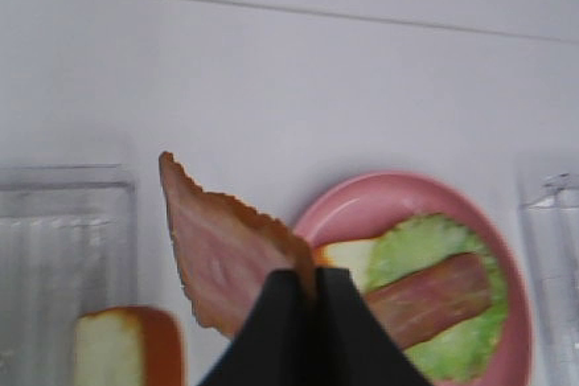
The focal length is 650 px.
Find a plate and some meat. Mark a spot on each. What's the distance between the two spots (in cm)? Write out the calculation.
Plate: pixel (366, 205), depth ≈ 48.2 cm
Meat: pixel (446, 292), depth ≈ 46.3 cm
Gap across the image ≈ 8.0 cm
Depth gap = 48.2 - 46.3 = 1.9 cm
Straight-line distance = √(gap across the image² + depth gap²) = √(8.0² + 1.9²) = 8.2 cm
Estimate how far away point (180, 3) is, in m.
0.482
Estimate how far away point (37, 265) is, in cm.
38.8
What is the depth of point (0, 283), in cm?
37.7
